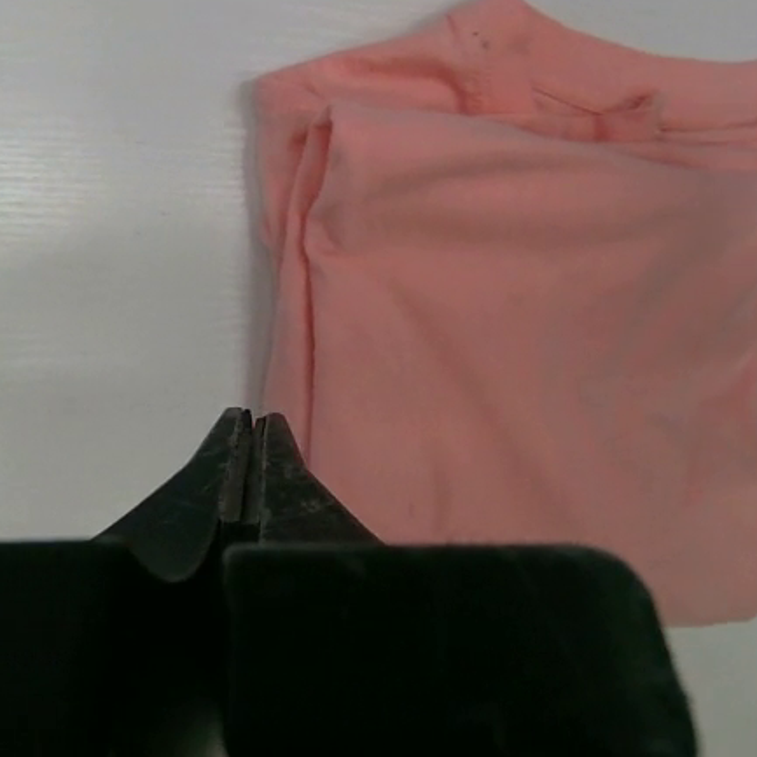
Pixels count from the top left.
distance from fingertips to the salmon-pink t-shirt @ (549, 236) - 6 inches
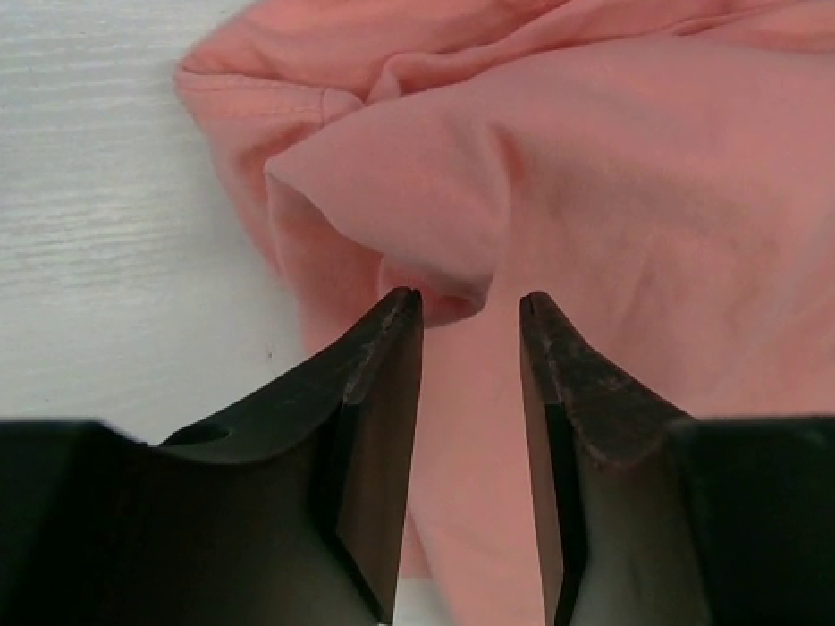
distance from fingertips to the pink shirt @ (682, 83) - 3 inches
